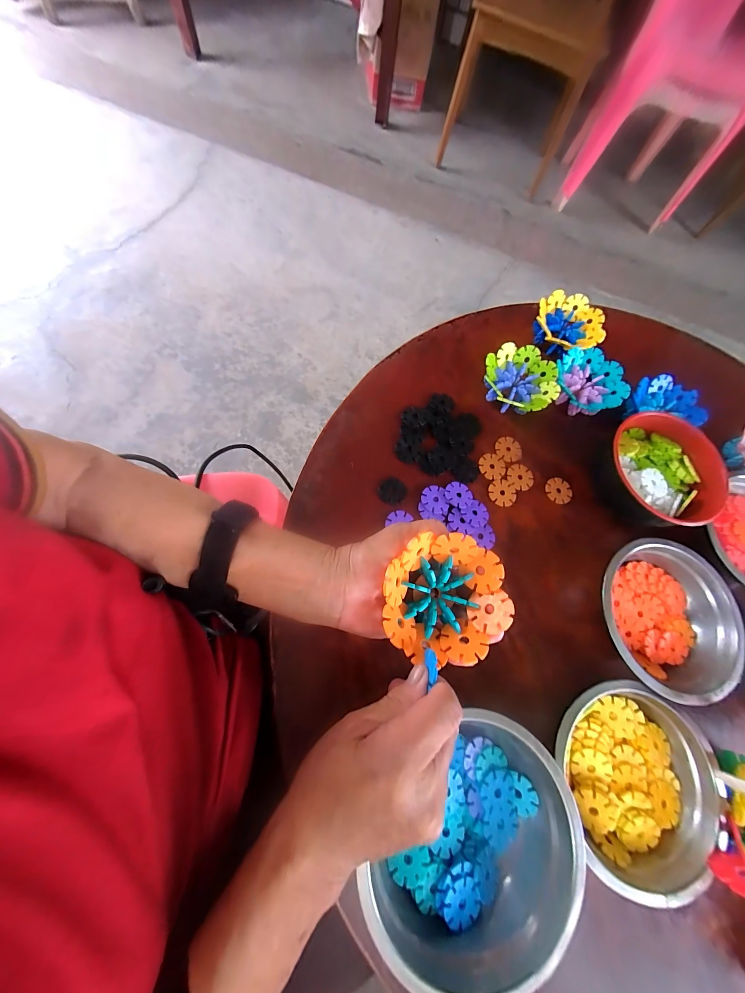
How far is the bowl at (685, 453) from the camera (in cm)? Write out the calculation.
Edge pixels: (609, 482), (728, 482)
True span ≈ 13.2 cm
Apparent span = 728 - 609 = 119 px
Focal length ≈ 320 px
Depth = focal length · true span / apparent span = 320 · 13.2 / 119 = 35.5 cm
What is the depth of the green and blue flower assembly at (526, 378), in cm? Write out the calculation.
Edge pixels: (483, 378), (557, 378)
True span ≈ 9.0 cm
Apparent span = 557 - 483 = 74 px
Depth = focal length · true span / apparent span = 320 · 9.0 / 74 = 38.9 cm
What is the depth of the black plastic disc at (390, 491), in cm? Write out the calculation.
Edge pixels: (376, 490), (407, 490)
True span ≈ 3.4 cm
Apparent span = 407 - 376 = 31 px
Depth = focal length · true span / apparent span = 320 · 3.4 / 31 = 35.1 cm
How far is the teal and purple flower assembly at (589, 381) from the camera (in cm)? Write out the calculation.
Edge pixels: (559, 384), (629, 385)
True span ≈ 9.0 cm
Apparent span = √((629 - 559)² + (385 - 384)²) = 70 px
Depth = focal length · true span / apparent span = 320 · 9.0 / 70 = 41.1 cm
